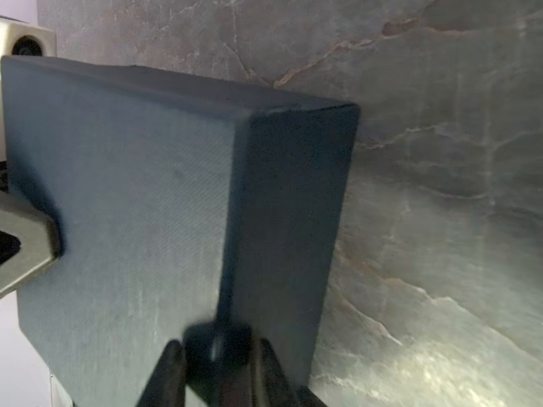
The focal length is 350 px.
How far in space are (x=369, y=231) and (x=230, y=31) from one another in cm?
11.3

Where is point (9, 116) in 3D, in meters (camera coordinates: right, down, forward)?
(-0.112, -0.034, 0.131)

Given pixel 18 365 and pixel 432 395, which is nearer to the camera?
pixel 432 395

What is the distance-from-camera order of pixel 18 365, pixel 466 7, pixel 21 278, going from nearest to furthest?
pixel 466 7 → pixel 21 278 → pixel 18 365

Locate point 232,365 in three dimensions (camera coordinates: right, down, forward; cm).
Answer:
(-1.1, 3.7, 9.2)

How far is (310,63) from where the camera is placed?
0.466 feet

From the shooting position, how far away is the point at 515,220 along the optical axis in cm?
10.7

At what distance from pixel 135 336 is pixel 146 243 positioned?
31mm

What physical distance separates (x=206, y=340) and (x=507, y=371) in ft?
0.288

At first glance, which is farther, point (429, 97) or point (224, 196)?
point (429, 97)

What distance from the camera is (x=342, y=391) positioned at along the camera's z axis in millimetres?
162

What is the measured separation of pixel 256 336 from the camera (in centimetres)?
9.6

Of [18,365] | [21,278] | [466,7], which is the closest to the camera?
[466,7]

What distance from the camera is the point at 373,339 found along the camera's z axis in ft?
0.479

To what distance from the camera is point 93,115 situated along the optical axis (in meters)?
0.099

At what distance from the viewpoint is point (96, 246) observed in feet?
0.367

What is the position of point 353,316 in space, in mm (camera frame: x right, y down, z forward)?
(31, 41, 151)

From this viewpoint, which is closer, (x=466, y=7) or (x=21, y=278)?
(x=466, y=7)

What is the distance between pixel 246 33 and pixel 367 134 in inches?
3.07

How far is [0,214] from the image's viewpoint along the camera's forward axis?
4.84 inches

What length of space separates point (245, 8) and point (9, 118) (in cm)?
11.8

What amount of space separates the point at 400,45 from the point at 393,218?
0.180 feet

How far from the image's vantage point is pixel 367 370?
0.151 m
